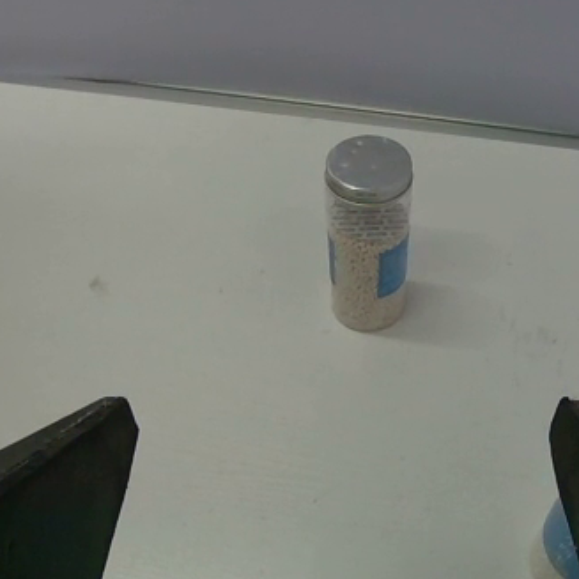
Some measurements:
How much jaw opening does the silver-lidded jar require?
2.1 inches
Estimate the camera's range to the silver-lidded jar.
17.6 inches
